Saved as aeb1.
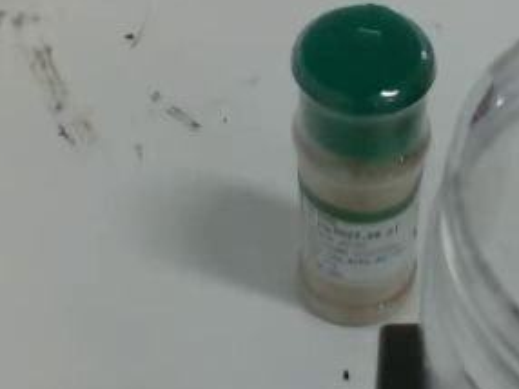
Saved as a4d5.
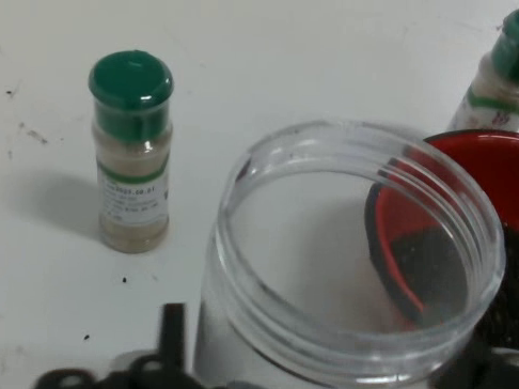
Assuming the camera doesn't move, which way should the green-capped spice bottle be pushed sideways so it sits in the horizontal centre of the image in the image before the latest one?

Left.

